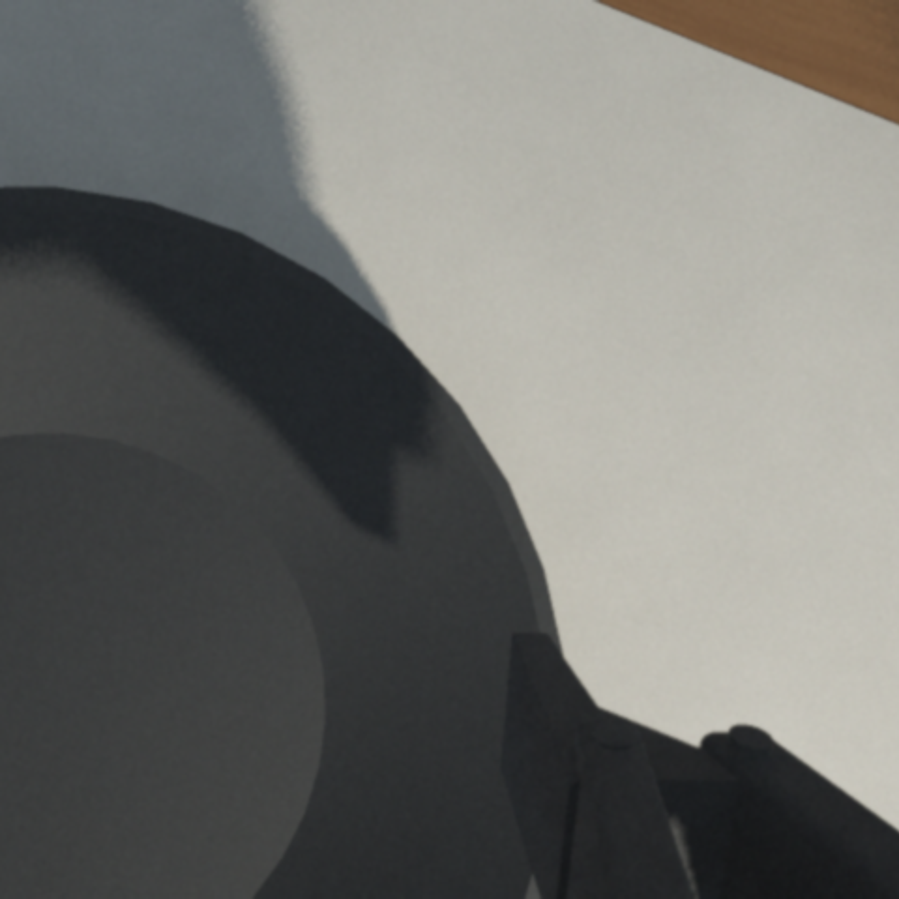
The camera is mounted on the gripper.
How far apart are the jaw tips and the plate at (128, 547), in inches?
roughly 1.7 inches
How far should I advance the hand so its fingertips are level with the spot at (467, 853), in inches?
roughly 0.4 inches
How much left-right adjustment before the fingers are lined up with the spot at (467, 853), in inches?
1.4 inches to the right
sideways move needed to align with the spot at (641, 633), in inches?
2.8 inches to the right
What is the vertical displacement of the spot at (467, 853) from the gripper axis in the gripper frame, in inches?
1.4 inches down
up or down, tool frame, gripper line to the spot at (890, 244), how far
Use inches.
2.2 inches up
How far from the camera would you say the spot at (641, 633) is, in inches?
roughly 7.0 inches
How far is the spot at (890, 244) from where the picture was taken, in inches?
roughly 7.4 inches
